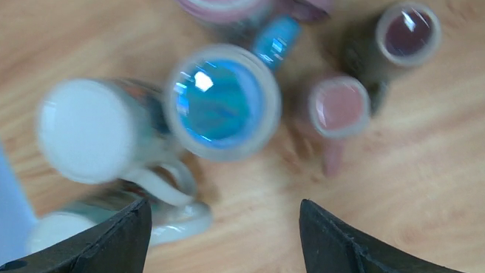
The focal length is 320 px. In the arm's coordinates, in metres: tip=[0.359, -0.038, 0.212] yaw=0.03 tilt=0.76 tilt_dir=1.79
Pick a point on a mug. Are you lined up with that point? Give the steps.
Mug: pixel (107, 139)
Going straight down, the gripper lands at: (258, 156)
Gap right in the image ≈ -0.094 m
Gap up in the image ≈ 0.025 m
Image right, in the arm's axes = (cos(yaw), sin(yaw)) = (cos(0.03), sin(0.03)) = (1.000, 0.030)
Image up, in the arm's axes = (-sin(yaw), cos(yaw)) = (-0.030, 1.000)
Move = gap right × image right + gap up × image up = -0.094 × (1.000, 0.030) + 0.025 × (-0.030, 1.000) = (-0.095, 0.022) m
Goal = tip + move = (0.359, -0.038) + (-0.095, 0.022) = (0.264, -0.016) m
Length of the move = √((-0.095)² + 0.022²) = 0.098 m
Lined up (within 0.02 m)? 0.098 ≥ 0.02, so no
